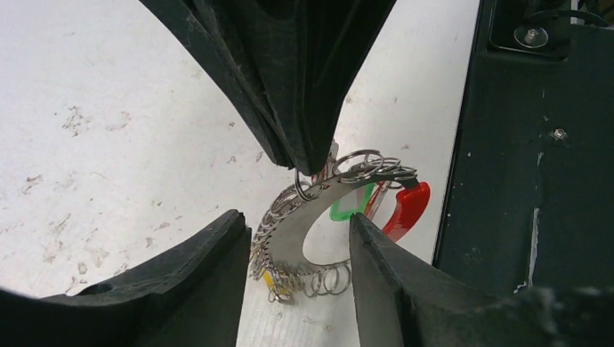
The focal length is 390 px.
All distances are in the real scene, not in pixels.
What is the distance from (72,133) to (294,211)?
301 mm

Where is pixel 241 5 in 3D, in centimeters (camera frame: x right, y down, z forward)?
(-1.3, -3.3, 7.5)

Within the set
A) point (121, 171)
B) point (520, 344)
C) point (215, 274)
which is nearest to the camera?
point (520, 344)

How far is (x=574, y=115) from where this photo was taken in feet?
1.05

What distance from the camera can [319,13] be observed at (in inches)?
3.89

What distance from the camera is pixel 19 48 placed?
43.0 centimetres

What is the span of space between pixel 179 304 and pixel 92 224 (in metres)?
0.29

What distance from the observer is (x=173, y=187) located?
329mm

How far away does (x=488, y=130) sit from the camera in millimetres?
324

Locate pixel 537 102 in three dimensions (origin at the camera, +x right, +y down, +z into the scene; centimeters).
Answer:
(20.0, -6.1, 33.1)

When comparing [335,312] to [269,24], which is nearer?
[269,24]

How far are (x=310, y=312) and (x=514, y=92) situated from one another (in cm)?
25.8

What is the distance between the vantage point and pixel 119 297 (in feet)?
0.21

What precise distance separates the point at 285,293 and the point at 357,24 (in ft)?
0.69

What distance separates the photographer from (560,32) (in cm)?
35.6

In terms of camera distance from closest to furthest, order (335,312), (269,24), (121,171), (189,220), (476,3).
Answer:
(269,24)
(335,312)
(189,220)
(121,171)
(476,3)

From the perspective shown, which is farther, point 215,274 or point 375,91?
point 375,91

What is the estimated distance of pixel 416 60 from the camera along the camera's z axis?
36.7 centimetres

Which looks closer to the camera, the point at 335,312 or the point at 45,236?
the point at 335,312

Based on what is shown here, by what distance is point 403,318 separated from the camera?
0.06 meters

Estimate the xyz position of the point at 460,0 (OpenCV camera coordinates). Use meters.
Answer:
(0.160, -0.180, 0.397)

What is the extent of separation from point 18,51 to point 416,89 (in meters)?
0.43

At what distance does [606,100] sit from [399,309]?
36.5cm
